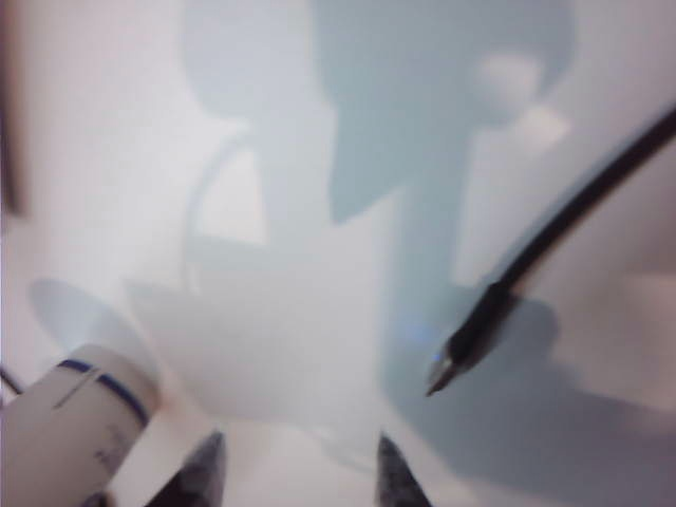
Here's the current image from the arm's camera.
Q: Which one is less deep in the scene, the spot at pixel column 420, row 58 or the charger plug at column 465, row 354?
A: The nearer one is the spot at pixel column 420, row 58.
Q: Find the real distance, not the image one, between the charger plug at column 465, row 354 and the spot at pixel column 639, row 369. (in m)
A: Looks like 0.044 m.
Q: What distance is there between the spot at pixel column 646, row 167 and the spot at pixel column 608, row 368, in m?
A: They're about 0.059 m apart.
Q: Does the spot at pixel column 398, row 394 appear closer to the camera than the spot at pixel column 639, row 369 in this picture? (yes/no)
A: No.
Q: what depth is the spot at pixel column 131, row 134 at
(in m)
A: I'd say 0.147 m.
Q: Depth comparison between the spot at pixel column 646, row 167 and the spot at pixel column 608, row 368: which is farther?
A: The spot at pixel column 608, row 368 lies farther out.
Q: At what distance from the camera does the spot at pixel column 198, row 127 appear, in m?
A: Roughly 0.134 m.
